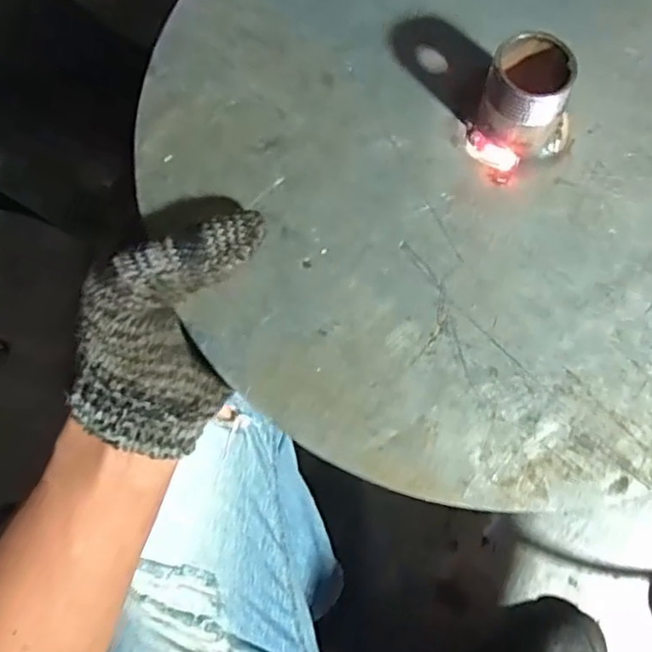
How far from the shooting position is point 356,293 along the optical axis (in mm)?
290

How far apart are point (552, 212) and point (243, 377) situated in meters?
0.176

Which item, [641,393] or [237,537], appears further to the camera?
[237,537]

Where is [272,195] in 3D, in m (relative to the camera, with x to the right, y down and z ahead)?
(-0.024, -0.067, 0.308)

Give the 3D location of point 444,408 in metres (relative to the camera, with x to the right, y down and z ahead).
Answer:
(0.059, 0.039, 0.272)

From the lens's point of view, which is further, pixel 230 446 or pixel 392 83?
pixel 230 446

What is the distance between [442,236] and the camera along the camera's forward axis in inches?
11.45

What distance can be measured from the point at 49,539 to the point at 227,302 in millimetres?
170

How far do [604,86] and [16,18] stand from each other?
2.055ft

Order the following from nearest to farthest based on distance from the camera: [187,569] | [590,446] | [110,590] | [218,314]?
[590,446], [218,314], [110,590], [187,569]

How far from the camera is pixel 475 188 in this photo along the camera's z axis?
0.965ft

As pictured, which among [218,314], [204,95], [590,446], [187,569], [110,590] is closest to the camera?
[590,446]

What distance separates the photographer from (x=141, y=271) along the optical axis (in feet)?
0.931

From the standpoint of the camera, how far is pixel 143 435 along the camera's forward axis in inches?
13.23

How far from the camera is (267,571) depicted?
0.517 m

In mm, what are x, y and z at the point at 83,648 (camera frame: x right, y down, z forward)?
(-134, 185, 366)

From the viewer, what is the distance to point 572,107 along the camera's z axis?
297 millimetres

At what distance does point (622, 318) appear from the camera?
26.9 centimetres

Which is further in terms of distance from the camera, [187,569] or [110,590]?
[187,569]

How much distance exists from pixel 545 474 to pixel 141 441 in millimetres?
214

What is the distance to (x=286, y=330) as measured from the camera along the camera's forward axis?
11.42 inches

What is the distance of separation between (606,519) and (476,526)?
18.7cm

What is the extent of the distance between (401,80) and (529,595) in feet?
2.401
